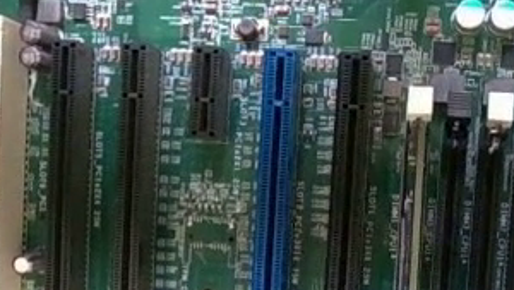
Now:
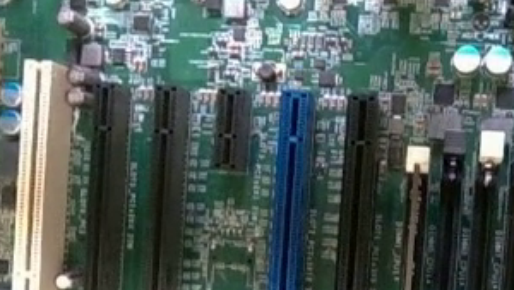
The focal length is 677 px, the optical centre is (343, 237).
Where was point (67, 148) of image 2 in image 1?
[23, 115]
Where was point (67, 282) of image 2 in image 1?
[27, 265]
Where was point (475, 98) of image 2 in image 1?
[478, 58]
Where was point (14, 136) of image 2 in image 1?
out of view
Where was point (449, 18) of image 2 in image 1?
out of view
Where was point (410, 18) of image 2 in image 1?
out of view
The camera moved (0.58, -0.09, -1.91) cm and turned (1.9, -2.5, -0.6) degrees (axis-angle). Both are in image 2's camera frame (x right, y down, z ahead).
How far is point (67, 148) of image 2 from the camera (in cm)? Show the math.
In image 1: (23, 115)
Lens distortion: small
Corrected for the turn = (23, 115) rotated by (-1.9, 2.5, 0.6) degrees = (61, 137)
Disparity in y = 137 − 148 = -11 px
Pixels from centre = 137 − 237 = -100 px
Depth = (focal length × move down − pixels from centre × move ahead) ÷ disparity = (677 × (-0.09) − (-100) × (-1.91)) ÷ (-11) = (-60.93 − 191) ÷ (-11) = -251.93 ÷ (-11) = 22.9 cm
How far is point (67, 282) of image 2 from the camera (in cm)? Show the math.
In image 1: (27, 265)
Lens distortion: small
Corrected for the turn = (27, 265) rotated by (-1.9, 2.5, 0.6) degrees = (61, 284)
Disparity in x = 61 − 67 = -6 px, too small to triangulate
Depth ≈ 21.3 cm
